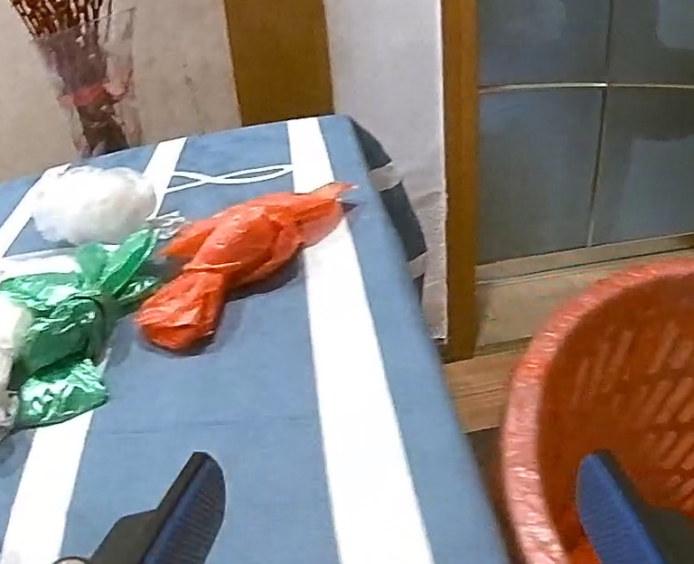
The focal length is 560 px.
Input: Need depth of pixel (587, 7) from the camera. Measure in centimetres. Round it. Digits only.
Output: 116
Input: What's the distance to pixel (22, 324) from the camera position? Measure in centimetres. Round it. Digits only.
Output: 24
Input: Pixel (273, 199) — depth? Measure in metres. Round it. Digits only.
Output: 0.33
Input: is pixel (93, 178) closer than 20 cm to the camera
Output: No.
